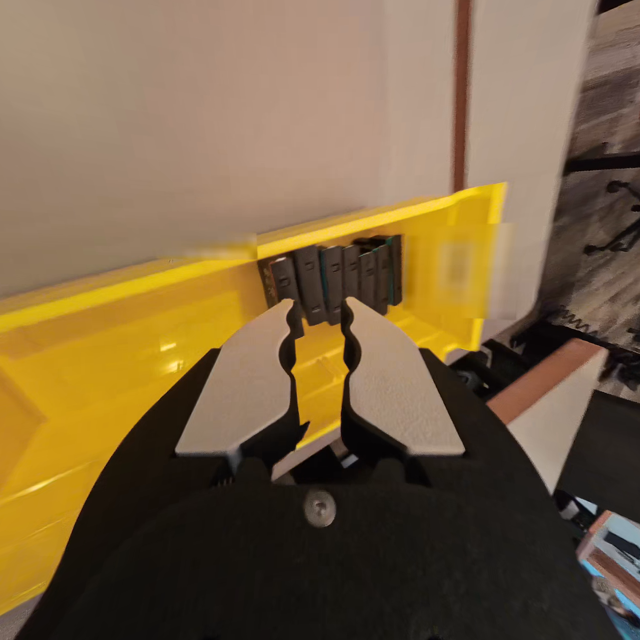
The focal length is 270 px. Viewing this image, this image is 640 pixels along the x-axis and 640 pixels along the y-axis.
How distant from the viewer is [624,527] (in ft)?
9.37

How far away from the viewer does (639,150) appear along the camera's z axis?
5.453 ft

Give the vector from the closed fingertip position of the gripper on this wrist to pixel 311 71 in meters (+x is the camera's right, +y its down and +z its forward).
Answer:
(-0.005, -0.148, 0.025)

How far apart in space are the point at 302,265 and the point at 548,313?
8.080 ft

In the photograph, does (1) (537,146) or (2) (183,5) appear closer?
(2) (183,5)

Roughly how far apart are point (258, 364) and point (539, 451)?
1.595 ft

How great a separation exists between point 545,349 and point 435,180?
7.114ft

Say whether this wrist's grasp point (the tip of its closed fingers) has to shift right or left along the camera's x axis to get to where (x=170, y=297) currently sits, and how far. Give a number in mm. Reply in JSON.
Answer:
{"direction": "left", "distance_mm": 100}

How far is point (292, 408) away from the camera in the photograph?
0.07 m

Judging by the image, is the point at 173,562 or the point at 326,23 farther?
the point at 326,23

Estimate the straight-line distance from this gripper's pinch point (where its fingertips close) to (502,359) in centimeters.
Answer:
94.5

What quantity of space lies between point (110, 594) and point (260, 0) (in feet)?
0.79

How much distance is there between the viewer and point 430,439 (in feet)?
0.21

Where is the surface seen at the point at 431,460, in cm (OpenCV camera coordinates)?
(2.5, 3.2, 6.1)

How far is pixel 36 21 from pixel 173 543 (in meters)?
0.21

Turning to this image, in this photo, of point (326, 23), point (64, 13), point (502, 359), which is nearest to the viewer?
point (64, 13)

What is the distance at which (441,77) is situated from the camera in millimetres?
209

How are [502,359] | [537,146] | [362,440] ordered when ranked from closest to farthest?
[362,440] → [537,146] → [502,359]

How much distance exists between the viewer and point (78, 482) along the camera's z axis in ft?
0.45

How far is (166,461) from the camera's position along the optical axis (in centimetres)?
6.1

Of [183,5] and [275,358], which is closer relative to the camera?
[275,358]

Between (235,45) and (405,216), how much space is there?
5.47 inches

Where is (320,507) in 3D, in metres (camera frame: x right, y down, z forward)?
(0.000, 0.036, 0.052)

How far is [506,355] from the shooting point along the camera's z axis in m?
0.86

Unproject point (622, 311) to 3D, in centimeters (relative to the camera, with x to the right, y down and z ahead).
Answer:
(303.7, -8.5, 269.6)

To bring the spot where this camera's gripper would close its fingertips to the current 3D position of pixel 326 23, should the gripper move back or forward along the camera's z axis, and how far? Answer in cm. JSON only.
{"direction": "forward", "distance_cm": 1.9}

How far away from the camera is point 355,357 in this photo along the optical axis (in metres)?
0.09
